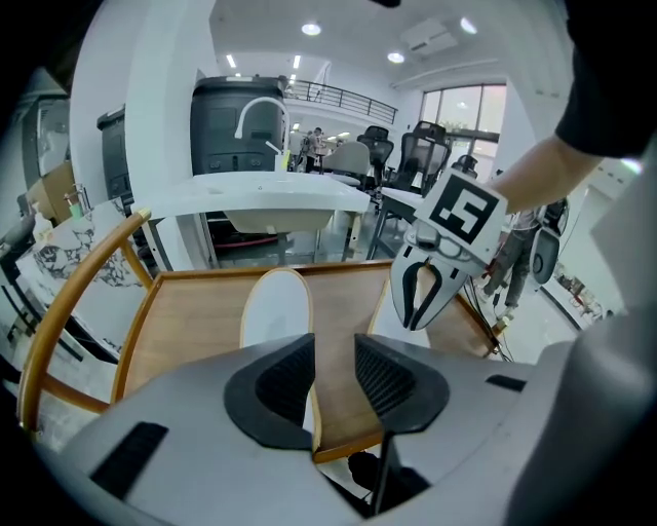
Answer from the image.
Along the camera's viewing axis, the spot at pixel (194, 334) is 0.172 m out.
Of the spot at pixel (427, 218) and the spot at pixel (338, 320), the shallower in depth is the spot at pixel (427, 218).
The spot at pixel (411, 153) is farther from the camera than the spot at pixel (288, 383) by 1.166 m.
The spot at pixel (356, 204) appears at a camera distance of 0.439 m.
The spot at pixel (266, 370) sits 0.062 m from the camera.
